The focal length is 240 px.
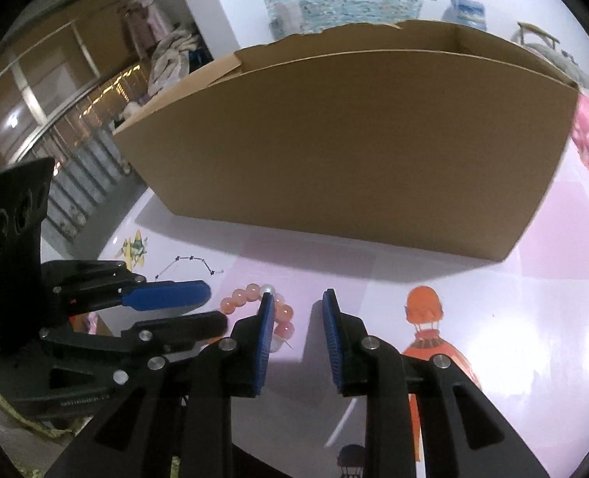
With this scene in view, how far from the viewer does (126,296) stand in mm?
116

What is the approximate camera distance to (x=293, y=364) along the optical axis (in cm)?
11.4

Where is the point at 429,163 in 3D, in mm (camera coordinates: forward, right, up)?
(80, 53, 30)

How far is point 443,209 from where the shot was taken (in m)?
0.096

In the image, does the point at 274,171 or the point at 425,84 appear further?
the point at 274,171

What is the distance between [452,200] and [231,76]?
0.304m

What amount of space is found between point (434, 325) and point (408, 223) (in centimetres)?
5.6

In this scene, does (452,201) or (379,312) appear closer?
(452,201)

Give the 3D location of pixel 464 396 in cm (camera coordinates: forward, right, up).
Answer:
(4.9, 5.4, -5.0)

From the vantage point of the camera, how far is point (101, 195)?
1.781 meters

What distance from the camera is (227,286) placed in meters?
0.158

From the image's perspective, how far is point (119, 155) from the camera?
1.834m

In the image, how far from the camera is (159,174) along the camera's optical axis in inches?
6.66

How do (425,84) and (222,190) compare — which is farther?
(222,190)

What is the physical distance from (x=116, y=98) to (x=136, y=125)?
8.442ft

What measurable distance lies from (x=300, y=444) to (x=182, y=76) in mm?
2038

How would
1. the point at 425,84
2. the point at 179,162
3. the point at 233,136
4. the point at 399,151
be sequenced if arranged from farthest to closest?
1. the point at 179,162
2. the point at 233,136
3. the point at 399,151
4. the point at 425,84

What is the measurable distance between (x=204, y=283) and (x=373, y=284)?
10.7 cm

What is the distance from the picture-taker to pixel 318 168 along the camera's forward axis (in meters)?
0.107

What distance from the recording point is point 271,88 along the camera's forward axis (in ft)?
0.253

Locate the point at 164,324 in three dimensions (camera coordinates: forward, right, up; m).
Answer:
(0.101, -0.065, -0.043)

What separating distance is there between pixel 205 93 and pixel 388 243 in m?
0.129

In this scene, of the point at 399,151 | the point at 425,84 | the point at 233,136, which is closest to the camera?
the point at 425,84
